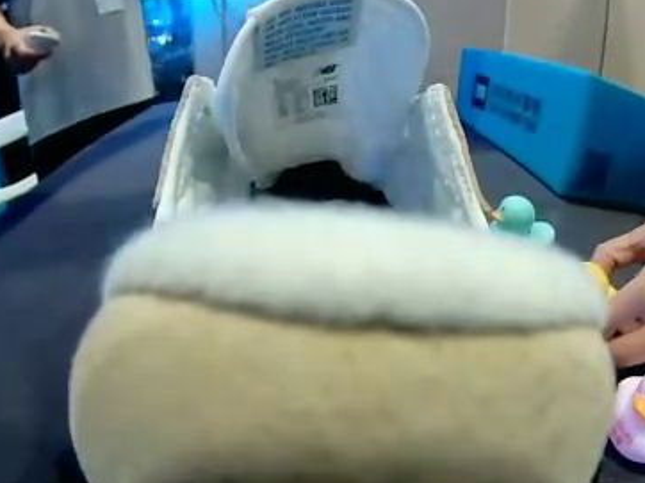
(1) Compare the depth of the spot at pixel (451,75) and the spot at pixel (159,118); which is closer to the camera?
Solution: spot at pixel (159,118)
(2) From the camera, how far is the spot at pixel (574,18), in meters? No need to be exact.
Solution: 1.4
(3) I'm wondering how far the spot at pixel (323,8) is from the spot at pixel (228,6). In meters, please. No need to be exact.
Solution: 1.9
